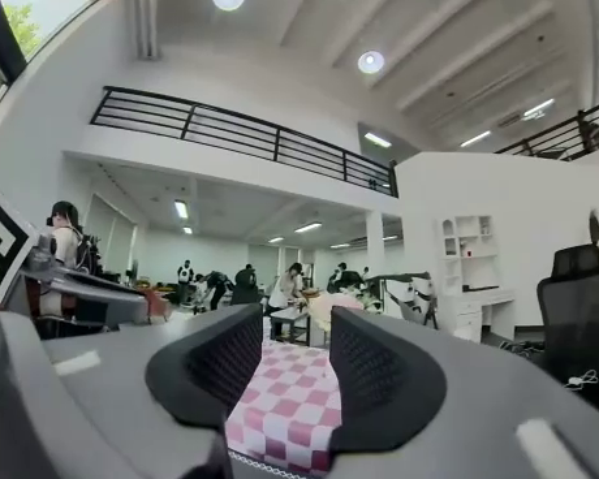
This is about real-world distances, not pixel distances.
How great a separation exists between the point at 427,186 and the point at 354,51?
367.1cm

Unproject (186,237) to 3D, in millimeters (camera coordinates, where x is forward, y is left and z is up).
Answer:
(5695, 3534, -4)

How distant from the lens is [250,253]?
20.815 feet

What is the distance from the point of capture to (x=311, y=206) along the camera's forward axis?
4144 millimetres

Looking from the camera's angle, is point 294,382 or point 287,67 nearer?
point 294,382

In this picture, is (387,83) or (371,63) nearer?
(371,63)

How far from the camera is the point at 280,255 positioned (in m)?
6.468

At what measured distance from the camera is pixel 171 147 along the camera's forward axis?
7.203ft

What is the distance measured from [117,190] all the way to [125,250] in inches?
72.02

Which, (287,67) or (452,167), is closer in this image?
(452,167)

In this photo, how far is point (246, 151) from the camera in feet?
9.757

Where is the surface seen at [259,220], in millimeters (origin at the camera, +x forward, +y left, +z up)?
(5105, 1051, 490)

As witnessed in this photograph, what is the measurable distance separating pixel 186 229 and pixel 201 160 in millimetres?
4007

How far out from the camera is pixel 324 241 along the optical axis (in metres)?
6.043

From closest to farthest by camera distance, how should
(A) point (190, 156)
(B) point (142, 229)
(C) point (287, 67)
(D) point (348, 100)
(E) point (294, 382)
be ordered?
(E) point (294, 382), (A) point (190, 156), (C) point (287, 67), (D) point (348, 100), (B) point (142, 229)

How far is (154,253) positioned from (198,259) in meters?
1.390

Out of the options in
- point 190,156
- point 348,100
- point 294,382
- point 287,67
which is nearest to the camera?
point 294,382

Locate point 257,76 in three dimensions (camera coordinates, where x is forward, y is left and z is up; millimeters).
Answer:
(3219, 895, 3385)

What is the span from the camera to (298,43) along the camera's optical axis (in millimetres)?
3277

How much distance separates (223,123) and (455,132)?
6.565m

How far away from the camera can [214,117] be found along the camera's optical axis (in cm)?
272.1

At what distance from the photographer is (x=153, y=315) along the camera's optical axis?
3.553m

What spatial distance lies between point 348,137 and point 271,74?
2.245m
